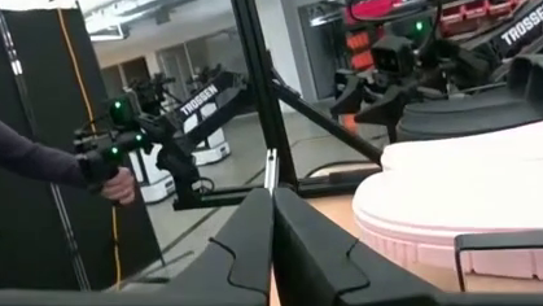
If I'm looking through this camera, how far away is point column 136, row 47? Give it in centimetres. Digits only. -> 469.4
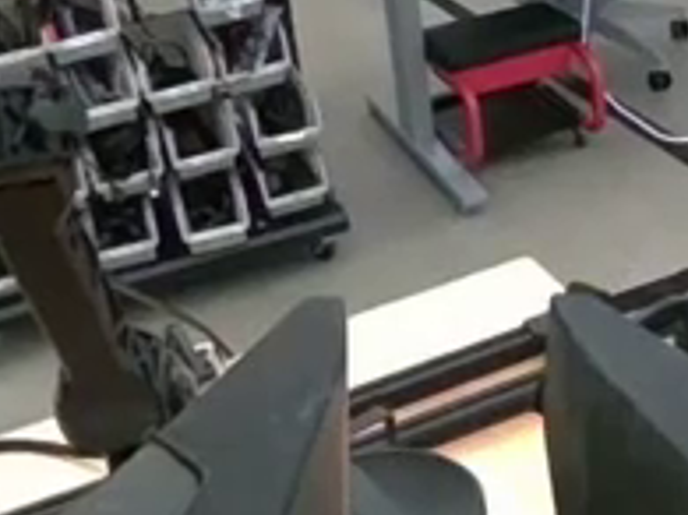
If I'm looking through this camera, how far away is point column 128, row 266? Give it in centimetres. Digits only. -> 259.8
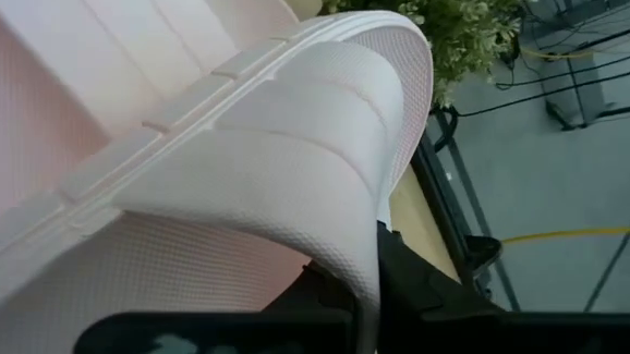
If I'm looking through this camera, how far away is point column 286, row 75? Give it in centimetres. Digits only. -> 10.6
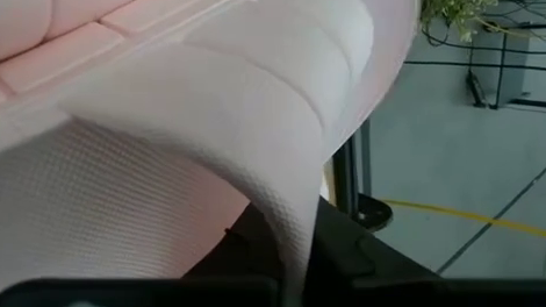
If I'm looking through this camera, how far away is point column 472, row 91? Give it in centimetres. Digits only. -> 252.6
